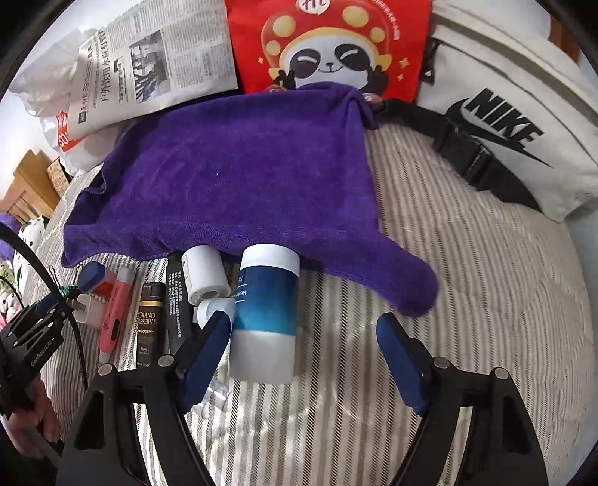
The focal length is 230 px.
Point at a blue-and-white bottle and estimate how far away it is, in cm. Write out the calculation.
Location: (267, 314)
Endpoints: (234, 312), (297, 315)
Span in the image = sqrt((297 - 234)^2 + (315 - 312)^2) = 63 px
Actual span ≈ 3.3 cm
Depth = focal length * actual span / span in the image = 230 * 3.3 / 63 = 12.0 cm
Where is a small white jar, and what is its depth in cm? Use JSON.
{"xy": [206, 275], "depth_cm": 13.1}
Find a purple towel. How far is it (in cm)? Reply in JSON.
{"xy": [232, 187], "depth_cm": 19.4}
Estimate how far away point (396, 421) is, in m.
0.104
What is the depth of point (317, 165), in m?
0.199
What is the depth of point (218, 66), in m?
0.203
